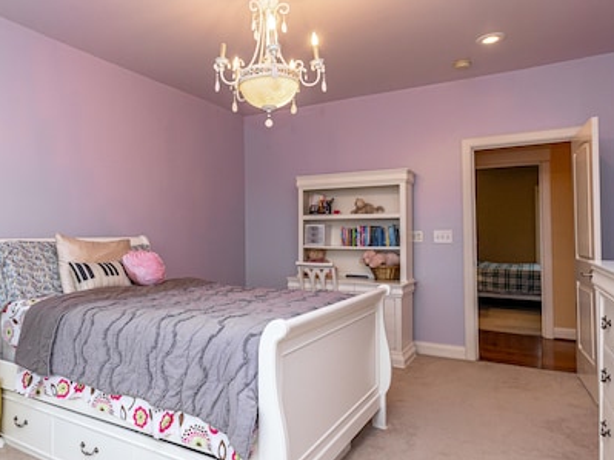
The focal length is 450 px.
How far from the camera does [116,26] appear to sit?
2.95 meters

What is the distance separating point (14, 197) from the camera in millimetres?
2800

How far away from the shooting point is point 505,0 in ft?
9.78

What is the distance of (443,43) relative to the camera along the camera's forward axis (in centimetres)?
358

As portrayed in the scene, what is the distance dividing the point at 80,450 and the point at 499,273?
6509mm

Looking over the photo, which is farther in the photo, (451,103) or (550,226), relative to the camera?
(550,226)

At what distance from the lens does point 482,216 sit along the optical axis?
8228 mm

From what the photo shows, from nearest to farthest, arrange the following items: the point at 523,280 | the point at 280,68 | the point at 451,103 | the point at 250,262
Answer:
the point at 280,68
the point at 451,103
the point at 250,262
the point at 523,280

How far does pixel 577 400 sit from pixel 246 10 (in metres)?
3.45

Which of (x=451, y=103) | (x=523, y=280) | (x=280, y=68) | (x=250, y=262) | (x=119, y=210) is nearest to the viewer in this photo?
(x=280, y=68)

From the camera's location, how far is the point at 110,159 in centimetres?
354

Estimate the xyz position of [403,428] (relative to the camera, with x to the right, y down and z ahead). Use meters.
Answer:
(0.55, 1.18, 2.84)

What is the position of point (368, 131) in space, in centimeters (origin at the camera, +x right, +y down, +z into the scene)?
(60, -102, 482)

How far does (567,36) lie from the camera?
359 cm

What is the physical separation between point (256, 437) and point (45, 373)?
1.20m

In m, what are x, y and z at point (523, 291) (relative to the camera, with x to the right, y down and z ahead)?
(3.05, 0.88, 7.09)

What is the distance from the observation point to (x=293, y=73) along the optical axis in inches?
90.1

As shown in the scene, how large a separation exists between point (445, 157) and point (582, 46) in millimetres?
1296

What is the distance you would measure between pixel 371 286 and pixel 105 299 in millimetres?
2513

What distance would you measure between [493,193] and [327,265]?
513cm

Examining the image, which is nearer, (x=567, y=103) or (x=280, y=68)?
(x=280, y=68)

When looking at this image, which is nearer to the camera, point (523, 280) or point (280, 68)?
point (280, 68)

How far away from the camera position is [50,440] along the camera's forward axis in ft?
7.06
